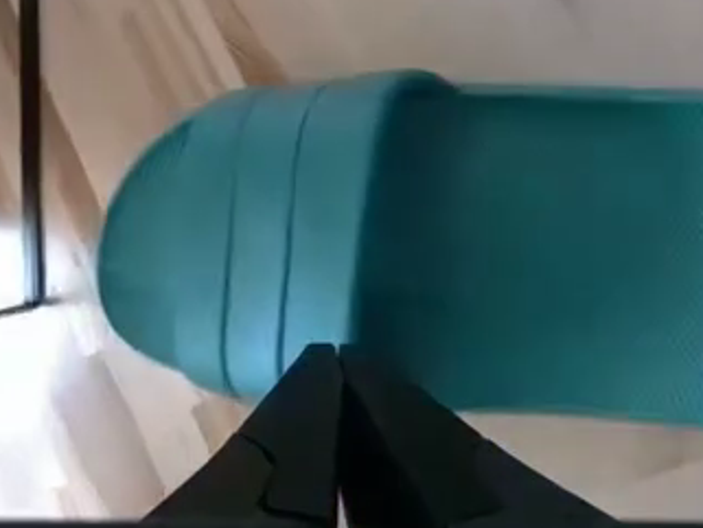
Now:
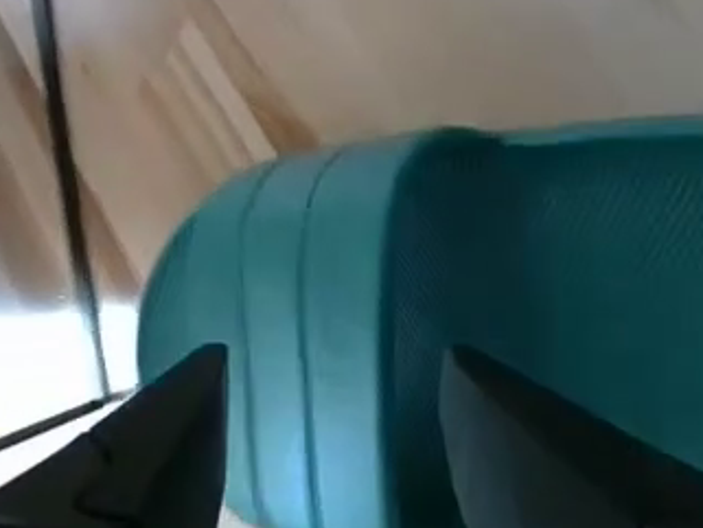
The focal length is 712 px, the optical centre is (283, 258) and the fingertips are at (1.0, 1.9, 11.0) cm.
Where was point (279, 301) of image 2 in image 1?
[269, 203]
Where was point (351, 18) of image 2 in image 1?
out of view
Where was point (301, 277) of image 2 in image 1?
[293, 183]
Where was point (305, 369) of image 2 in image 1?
[287, 261]
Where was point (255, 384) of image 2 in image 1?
[234, 274]
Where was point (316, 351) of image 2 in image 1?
[300, 246]
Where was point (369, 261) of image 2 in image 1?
[356, 174]
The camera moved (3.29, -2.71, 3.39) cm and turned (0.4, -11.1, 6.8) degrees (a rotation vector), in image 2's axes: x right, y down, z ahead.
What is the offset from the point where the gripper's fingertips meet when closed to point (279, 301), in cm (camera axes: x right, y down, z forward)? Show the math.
In image 1: (269, 203)
Lens distortion: small
Without the rotation = (269, 203) rotated by (-0.4, 11.1, -6.8) degrees = (402, 201)
Disparity in x = 402 - 279 = 123 px
Pixels from centre = 402 - 283 = 119 px
Depth = (focal length · move right - pixels from centre · move ahead) / disparity = (712 · 3.29 - 119 · 3.39) / 123 = (2342.48 - 403.41) / 123 = 1939.07 / 123 = 15.8 cm
Right of the camera = (x - centre x) · depth / focal length = (279 - 283) · 15.8 / 712 = -0.1 cm
Down from the camera = (y - centre y) · depth / focal length = (301 - 258) · 15.8 / 712 = 1.0 cm
Offset = (right, down, depth) - fingertips = (-0.1, 1.0, 15.8) - (1.0, 1.9, 11.0) = (-1.1, -0.9, 4.8) cm
If I closed now, would that point be between the fingertips? no
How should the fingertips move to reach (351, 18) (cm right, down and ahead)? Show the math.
In image 1: out of view, so can't triangulate
Estimated depth ≈ 19.6 cm
Right of the camera = (x - centre x) · depth / focal length = (351 - 283) · 19.6 / 712 = 1.9 cm
Down from the camera = (y - centre y) · depth / focal length = (18 - 258) · 19.6 / 712 = -6.6 cm
Offset = (right, down, depth) - fingertips = (1.9, -6.6, 19.6) - (1.0, 1.9, 11.0) = (0.9, -8.5, 8.6) cm
If I closed now, would that point be between the fingertips? no
